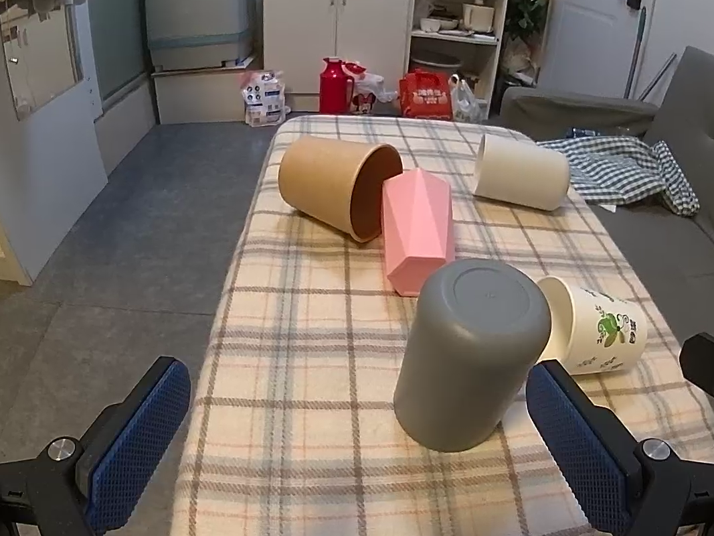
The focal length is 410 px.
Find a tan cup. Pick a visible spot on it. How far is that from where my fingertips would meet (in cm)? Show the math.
Where the fingertips would meet: at (356, 352), depth ≈ 13.1 cm
Tan cup: at (332, 181), depth ≈ 33.5 cm
Forward = object depth − fingertip depth = 33.5 − 13.1 = 20.4 cm
Right of the fingertips ≈ -1.9 cm
Down from the fingertips ≈ -8.7 cm
Total distance = √(forward² + right² + down²) = √(20.4² + (-1.9)² + (-8.7)²) = 22.3 cm
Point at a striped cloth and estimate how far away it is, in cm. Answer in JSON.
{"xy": [310, 507], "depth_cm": 19.1}
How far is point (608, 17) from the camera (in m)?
1.33
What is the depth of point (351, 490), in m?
0.20
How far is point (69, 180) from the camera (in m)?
1.15
